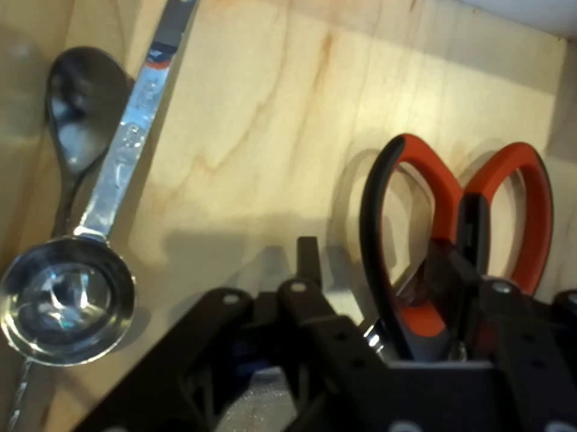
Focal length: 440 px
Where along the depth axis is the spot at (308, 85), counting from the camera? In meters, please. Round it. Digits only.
0.19
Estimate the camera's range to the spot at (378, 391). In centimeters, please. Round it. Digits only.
8
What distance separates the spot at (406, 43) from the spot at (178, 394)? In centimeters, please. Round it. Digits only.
17
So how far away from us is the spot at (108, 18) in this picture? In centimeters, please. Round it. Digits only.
17
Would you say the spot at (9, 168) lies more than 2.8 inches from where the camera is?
yes
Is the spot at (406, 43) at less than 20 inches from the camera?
yes
